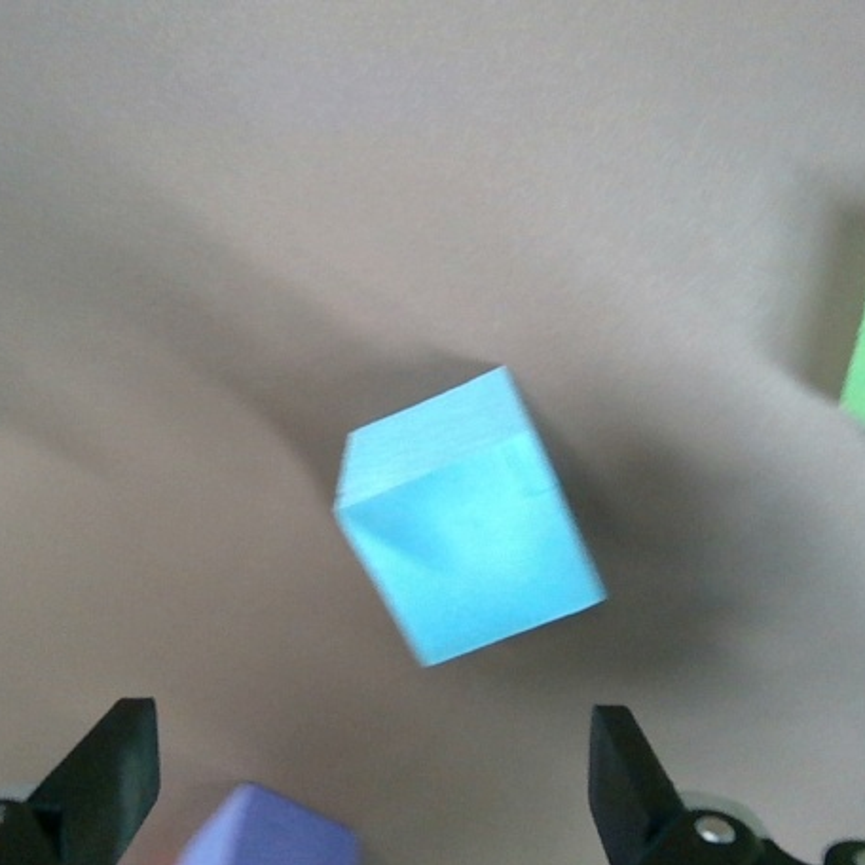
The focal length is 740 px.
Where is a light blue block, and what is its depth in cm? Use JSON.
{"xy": [456, 520], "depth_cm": 20.7}
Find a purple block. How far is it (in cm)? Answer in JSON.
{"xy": [266, 854], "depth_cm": 29.0}
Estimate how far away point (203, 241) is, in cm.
23.2
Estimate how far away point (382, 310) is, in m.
0.241
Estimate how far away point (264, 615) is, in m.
0.288
